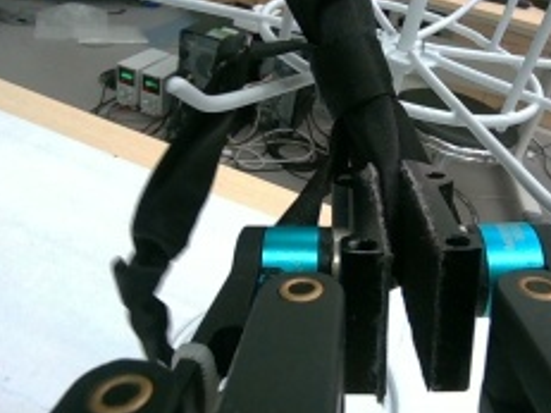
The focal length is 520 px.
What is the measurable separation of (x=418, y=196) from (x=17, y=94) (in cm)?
55.6

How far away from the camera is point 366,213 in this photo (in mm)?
91

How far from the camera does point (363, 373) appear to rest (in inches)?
3.33

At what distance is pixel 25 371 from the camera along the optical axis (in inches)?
11.13

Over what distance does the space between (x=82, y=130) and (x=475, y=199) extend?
1528 millimetres

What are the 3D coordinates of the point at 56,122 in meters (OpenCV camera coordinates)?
(-0.208, -0.080, 0.517)

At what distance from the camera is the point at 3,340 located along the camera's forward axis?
0.296 metres

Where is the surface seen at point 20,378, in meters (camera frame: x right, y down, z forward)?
(-0.128, 0.087, 0.279)

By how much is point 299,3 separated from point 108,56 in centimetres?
219.1

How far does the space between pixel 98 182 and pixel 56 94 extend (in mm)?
1552

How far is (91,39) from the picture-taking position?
223.1 centimetres

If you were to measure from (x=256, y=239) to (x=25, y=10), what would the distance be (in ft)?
8.762

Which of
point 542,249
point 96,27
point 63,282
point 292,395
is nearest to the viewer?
point 292,395

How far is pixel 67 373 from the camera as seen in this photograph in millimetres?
285

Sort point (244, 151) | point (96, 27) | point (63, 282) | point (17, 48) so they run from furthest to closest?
point (96, 27) → point (17, 48) → point (244, 151) → point (63, 282)

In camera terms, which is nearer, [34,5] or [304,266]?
[304,266]

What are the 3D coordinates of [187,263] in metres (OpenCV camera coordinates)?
(-0.058, 0.038, 0.360)

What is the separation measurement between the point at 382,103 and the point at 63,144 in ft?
1.329

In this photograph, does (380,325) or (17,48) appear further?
(17,48)

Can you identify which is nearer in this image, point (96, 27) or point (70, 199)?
point (70, 199)

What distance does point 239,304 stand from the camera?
0.263ft

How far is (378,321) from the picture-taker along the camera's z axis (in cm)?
8.2

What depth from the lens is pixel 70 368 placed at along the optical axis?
287 mm
